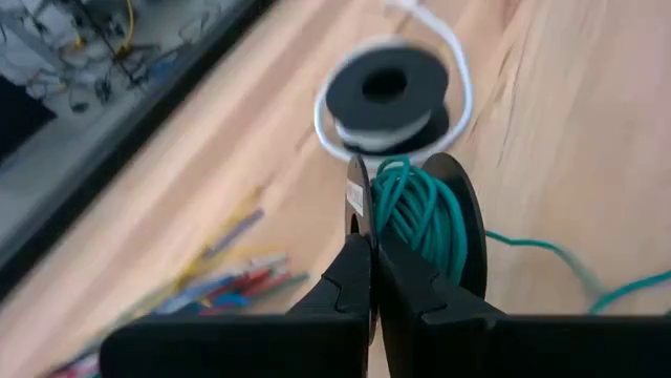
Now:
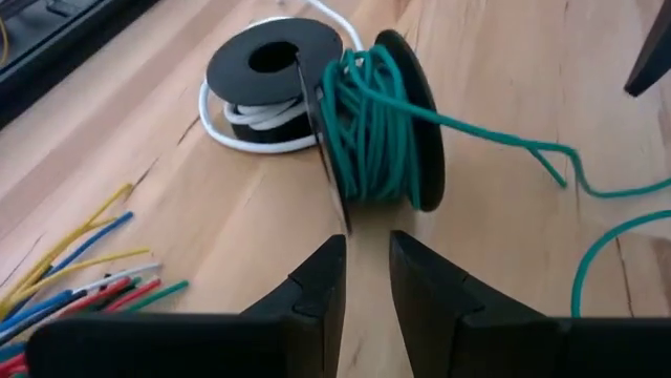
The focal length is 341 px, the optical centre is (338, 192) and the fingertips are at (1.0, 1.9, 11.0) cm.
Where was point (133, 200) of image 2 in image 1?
[263, 199]
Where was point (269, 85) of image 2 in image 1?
[378, 114]
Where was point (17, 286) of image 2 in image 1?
[186, 263]
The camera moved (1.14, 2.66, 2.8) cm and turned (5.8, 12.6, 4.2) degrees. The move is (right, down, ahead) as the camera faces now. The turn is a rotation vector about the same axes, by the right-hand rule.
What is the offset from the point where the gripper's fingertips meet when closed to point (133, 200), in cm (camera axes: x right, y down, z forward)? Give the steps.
In image 1: (263, 199)
Lens distortion: small
Corrected for the turn = (263, 199) rotated by (-5.8, -12.6, -4.2) degrees = (180, 245)
Parallax in x = 180 − 133 = 47 px
Pixels from centre = 180 − 338 = -158 px
Depth = (focal length × move right − pixels from centre × move ahead) / parallax = (341 × 1.14 − (-158) × 2.8) / 47 = (388.74 − (-442.4)) / 47 = 831.14 / 47 = 17.7 cm
Right of the camera = (x − centre x) × depth / focal length = (133 − 338) × 17.7 / 341 = -10.6 cm
Down from the camera = (y − centre y) × depth / focal length = (200 − 192) × 17.7 / 341 = 0.4 cm
From the fingertips = (right, down, depth) − fingertips = (-10.6, 0.4, 17.7) − (1.0, 1.9, 11.0) = (-11.6, -1.5, 6.7) cm
Would closing now pinch that exact spot? no
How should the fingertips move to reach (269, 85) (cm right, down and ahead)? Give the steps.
In image 1: (378, 114)
Lens distortion: small
Corrected for the turn = (378, 114) rotated by (-5.8, -12.6, -4.2) degrees = (298, 150)
Parallax in y = 150 − 85 = 65 px
Pixels from centre = 150 − 192 = -42 px
Depth = (focal length × move down − pixels from centre × move ahead) / parallax = (341 × 2.66 − (-42) × 2.8) / 65 = (907.06 − (-117.6)) / 65 = 1024.66 / 65 = 15.8 cm
Right of the camera = (x − centre x) × depth / focal length = (269 − 338) × 15.8 / 341 = -3.2 cm
Down from the camera = (y − centre y) × depth / focal length = (85 − 192) × 15.8 / 341 = -5.0 cm
From the fingertips = (right, down, depth) − fingertips = (-3.2, -5.0, 15.8) − (1.0, 1.9, 11.0) = (-4.2, -6.9, 4.8) cm
Would closing now pinch that exact spot? no
